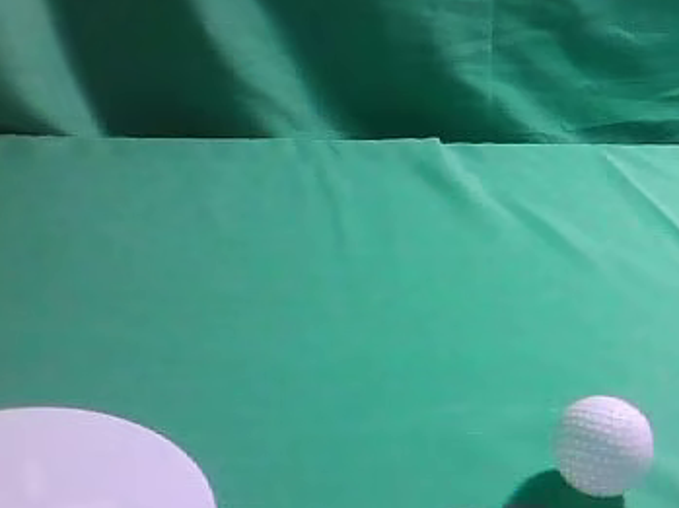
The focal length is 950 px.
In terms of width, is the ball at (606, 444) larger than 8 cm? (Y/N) N
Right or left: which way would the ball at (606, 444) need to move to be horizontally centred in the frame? left
